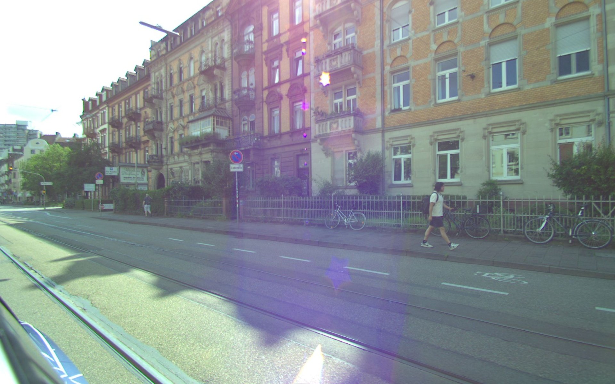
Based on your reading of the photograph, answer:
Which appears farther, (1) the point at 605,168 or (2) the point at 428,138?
(2) the point at 428,138

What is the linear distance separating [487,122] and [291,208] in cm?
990

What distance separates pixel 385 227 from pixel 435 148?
6.84 metres

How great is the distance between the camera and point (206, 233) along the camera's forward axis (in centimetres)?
1477

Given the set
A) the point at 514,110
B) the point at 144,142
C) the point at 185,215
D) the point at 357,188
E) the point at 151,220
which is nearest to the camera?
the point at 514,110

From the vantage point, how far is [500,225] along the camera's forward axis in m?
9.40

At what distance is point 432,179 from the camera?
1649cm

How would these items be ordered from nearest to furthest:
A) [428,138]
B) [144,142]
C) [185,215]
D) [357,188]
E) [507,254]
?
[507,254]
[428,138]
[357,188]
[185,215]
[144,142]

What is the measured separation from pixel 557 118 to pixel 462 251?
30.3 ft

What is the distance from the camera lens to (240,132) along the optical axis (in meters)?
27.2

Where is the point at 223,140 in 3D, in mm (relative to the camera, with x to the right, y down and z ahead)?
(-6803, -4209, 27375)

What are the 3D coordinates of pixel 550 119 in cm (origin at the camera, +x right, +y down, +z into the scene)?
(1031, -290, 1328)

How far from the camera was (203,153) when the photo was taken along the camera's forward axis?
2711 centimetres

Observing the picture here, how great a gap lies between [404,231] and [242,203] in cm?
1190

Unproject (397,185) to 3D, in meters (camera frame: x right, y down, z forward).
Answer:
(5.35, -0.33, 18.05)

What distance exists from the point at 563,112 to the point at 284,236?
486 inches

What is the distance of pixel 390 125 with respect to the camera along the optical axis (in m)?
18.0

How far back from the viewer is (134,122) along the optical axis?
42281mm

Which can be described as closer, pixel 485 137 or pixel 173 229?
pixel 485 137

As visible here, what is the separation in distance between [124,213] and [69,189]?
19.2 m

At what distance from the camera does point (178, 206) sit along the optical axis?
78.1 ft

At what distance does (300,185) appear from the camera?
18894 millimetres

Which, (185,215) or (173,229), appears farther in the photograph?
(185,215)
